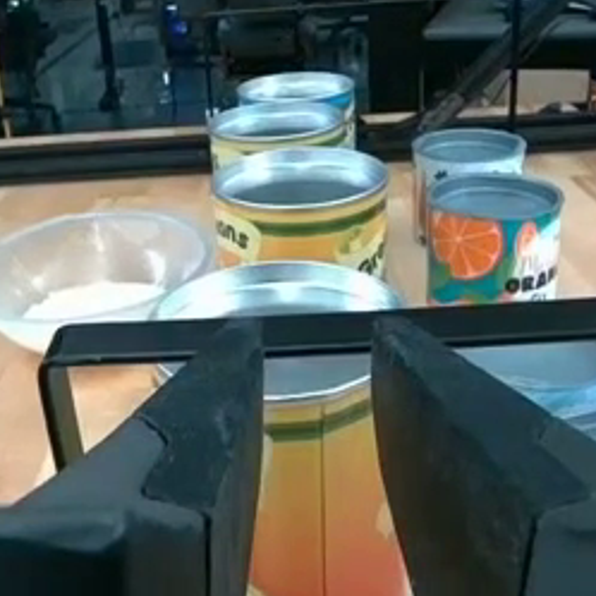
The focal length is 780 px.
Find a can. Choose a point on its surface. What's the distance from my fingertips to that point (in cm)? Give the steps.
Where the fingertips would meet: pixel (313, 346), depth ≈ 11.0 cm
Can: pixel (491, 250), depth ≈ 35.3 cm
Forward = object depth - fingertip depth = 35.3 - 11.0 = 24.3 cm
Right of the fingertips ≈ 10.4 cm
Down from the fingertips ≈ -0.1 cm
Straight-line distance = √(forward² + right² + down²) = √(24.3² + 10.4² + (-0.1)²) = 26.4 cm
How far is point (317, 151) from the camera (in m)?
0.32
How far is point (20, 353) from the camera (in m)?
0.47
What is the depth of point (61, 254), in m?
0.52
